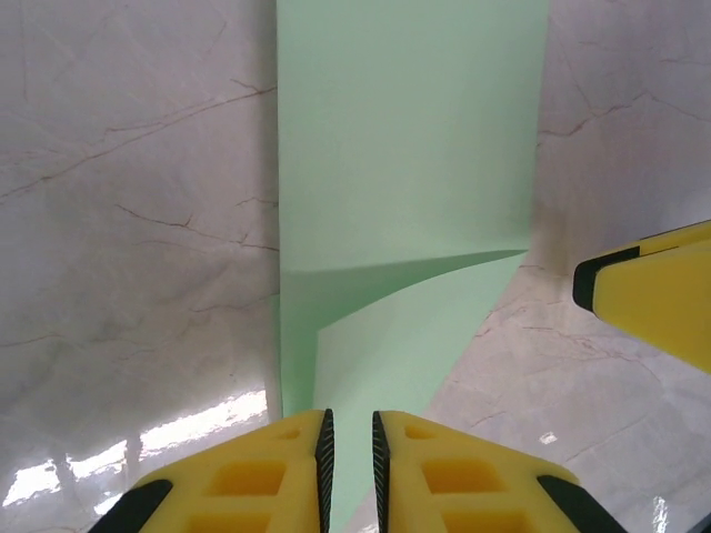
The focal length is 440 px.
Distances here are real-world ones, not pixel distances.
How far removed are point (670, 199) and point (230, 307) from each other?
8.15 inches

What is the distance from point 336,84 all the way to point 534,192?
0.09 m

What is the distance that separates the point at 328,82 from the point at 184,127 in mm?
41

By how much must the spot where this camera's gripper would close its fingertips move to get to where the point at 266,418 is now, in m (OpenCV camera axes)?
(-0.025, 0.008, 0.033)

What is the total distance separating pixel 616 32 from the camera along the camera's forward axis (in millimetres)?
172

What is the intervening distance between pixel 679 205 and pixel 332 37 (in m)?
0.19

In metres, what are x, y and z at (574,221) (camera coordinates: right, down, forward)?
(0.091, -0.019, 0.175)

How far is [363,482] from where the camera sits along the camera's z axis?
0.14 metres

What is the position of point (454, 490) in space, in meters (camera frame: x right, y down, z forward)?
(0.017, 0.037, 0.071)

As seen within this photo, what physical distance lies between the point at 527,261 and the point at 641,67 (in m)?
0.10

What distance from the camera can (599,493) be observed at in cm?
20.9

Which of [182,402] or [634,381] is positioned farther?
[634,381]

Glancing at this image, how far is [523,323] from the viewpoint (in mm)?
170

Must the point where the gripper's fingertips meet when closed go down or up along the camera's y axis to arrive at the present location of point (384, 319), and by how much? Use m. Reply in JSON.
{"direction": "up", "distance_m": 0.019}

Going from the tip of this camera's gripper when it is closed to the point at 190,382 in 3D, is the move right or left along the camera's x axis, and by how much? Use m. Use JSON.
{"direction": "left", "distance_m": 0.043}

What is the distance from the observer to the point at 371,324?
0.455 ft

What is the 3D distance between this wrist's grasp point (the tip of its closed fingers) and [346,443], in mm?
51

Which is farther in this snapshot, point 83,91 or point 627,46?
point 627,46

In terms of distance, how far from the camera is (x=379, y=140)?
131 mm

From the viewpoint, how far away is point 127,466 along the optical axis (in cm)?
11.1

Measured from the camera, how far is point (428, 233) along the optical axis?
144 millimetres

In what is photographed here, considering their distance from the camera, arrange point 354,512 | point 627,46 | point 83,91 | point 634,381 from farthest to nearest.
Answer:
point 634,381, point 627,46, point 354,512, point 83,91

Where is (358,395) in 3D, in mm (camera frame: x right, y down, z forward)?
(3, 41, 139)

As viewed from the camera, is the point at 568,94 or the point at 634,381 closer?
the point at 568,94

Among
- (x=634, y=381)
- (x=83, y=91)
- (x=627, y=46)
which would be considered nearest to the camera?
(x=83, y=91)

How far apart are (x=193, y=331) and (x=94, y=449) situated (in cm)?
3.7

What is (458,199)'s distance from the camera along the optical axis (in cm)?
14.8
